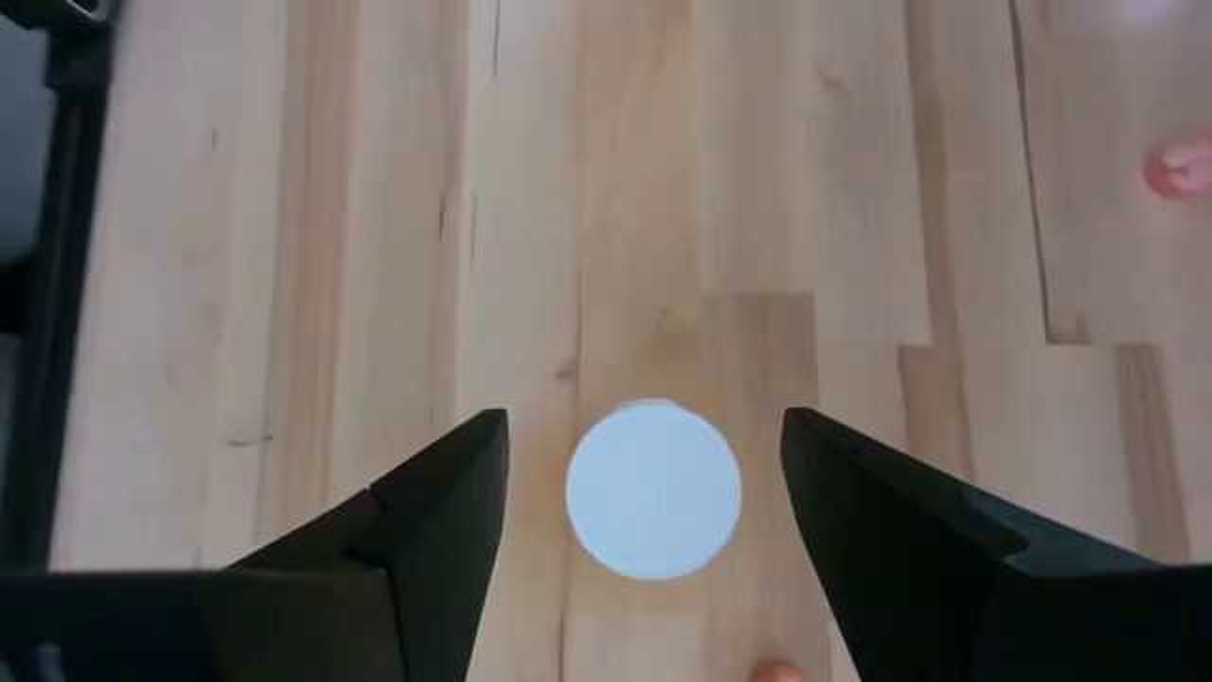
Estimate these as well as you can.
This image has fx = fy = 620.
(1) Could a parallel gripper set to 2.1 centimetres close around the white cap? Format: JSON
Solution: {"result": false}
